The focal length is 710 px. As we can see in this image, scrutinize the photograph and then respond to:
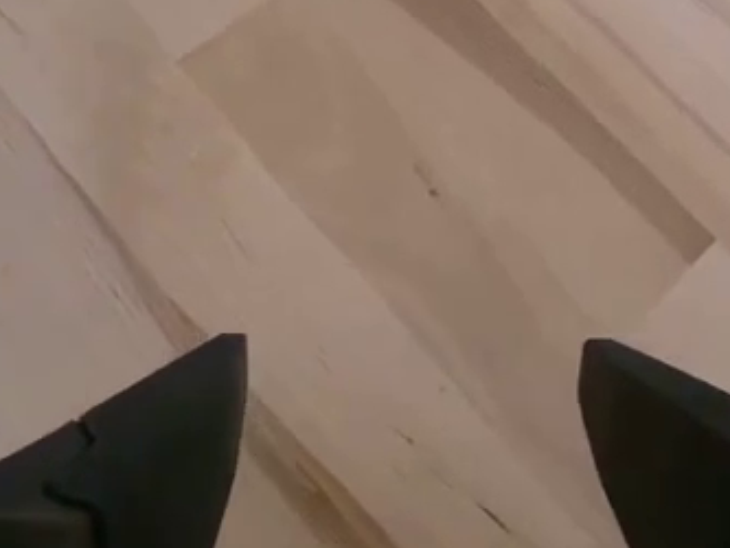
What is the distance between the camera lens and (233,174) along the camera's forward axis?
215 millimetres

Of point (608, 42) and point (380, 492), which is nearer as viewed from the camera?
point (380, 492)

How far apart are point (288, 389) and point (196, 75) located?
103 mm

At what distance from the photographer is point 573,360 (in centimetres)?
20.6

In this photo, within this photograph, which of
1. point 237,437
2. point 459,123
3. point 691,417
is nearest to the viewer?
point 691,417

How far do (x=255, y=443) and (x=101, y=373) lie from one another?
47mm

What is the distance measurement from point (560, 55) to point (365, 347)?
4.67 inches

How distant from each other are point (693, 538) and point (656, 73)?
208mm

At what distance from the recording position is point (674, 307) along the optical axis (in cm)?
21.5

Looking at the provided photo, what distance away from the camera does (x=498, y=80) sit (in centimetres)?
23.1

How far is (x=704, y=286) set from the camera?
0.714 ft

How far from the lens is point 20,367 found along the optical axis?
19.6 centimetres

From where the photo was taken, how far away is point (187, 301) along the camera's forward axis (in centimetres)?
20.4

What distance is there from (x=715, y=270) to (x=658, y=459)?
0.172 metres

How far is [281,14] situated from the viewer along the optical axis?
231 mm

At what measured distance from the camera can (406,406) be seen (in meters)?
0.201

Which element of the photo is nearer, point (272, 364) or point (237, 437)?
point (237, 437)

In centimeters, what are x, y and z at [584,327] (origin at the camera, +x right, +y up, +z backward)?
(6.5, -1.6, -21.1)

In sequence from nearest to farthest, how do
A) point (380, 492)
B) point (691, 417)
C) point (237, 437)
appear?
point (691, 417), point (237, 437), point (380, 492)

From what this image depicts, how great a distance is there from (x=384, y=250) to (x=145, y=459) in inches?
5.82

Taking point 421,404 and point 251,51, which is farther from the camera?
point 251,51

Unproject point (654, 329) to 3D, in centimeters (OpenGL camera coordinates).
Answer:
(8.6, -1.6, -21.2)

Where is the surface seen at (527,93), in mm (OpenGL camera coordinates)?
(53, 59, -230)
